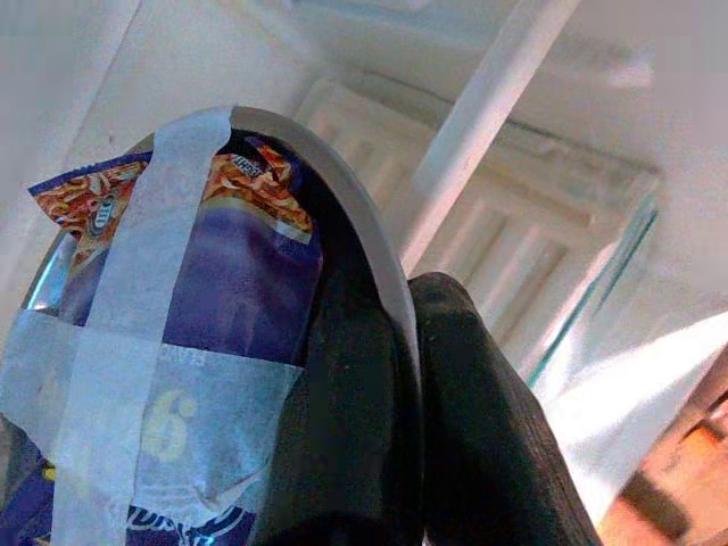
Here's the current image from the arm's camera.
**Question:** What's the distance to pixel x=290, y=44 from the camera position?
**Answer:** 11.0 inches.

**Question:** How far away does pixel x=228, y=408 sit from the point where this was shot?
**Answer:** 3.5 inches.

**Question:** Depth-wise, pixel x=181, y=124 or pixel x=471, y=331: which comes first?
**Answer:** Pixel x=471, y=331.

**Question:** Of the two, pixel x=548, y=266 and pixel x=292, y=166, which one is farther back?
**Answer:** Pixel x=548, y=266.

